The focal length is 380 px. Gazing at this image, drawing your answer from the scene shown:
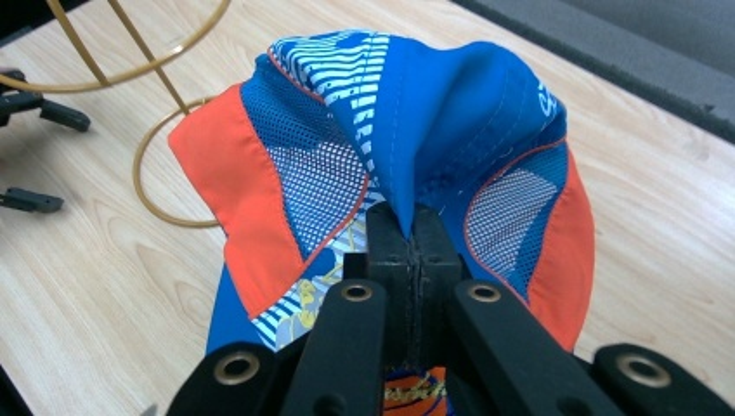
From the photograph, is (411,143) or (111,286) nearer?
(411,143)

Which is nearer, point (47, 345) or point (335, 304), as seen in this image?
point (335, 304)

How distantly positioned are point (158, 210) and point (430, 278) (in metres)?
0.34

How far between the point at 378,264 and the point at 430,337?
0.78 inches

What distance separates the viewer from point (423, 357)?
0.08 metres

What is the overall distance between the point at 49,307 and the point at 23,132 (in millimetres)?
210

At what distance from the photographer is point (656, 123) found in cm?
39.8

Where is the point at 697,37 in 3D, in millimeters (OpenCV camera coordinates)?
(1179, -608, 1337)

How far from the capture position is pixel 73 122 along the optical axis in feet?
1.25

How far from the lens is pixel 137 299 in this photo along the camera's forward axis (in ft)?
1.04

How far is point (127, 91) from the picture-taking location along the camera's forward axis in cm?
42.5

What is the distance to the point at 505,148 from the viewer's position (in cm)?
13.0

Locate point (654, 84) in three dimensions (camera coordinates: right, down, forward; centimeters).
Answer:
(95.6, -41.1, 124.3)

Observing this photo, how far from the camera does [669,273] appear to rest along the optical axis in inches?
12.78

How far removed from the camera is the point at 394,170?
0.10 m

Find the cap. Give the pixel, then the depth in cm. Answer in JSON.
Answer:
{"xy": [416, 130], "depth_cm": 10.5}

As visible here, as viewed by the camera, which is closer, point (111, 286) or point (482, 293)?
point (482, 293)

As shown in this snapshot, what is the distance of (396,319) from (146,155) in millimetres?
390
